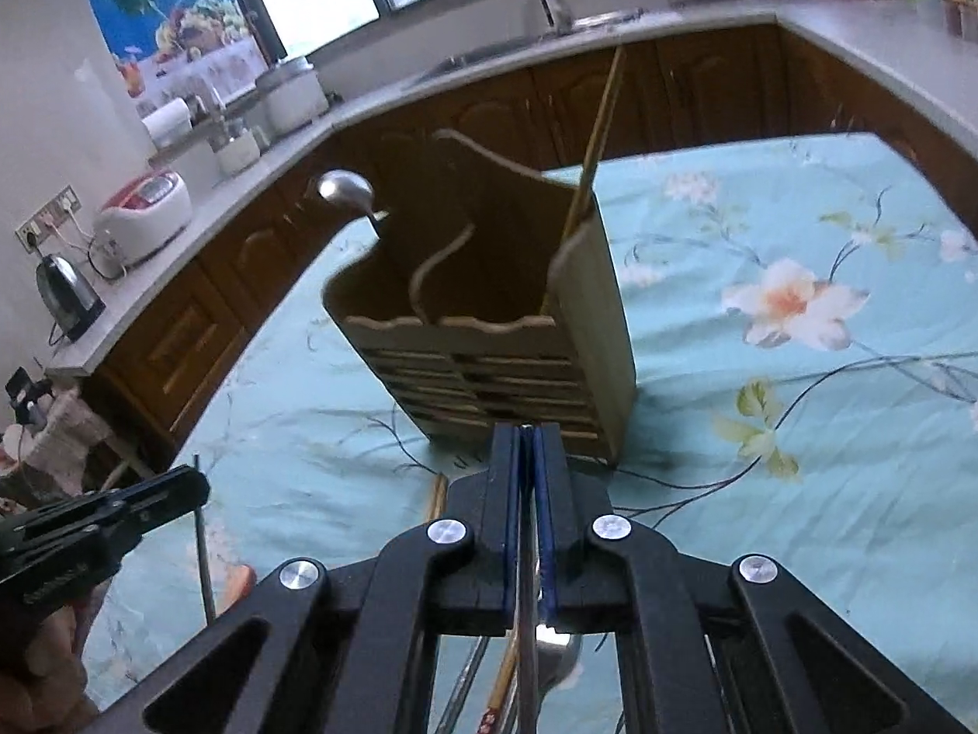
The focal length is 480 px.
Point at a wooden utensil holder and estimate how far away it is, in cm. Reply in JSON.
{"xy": [438, 307], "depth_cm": 23.6}
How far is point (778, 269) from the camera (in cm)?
34.2
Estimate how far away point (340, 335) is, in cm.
47.8
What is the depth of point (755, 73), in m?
1.10
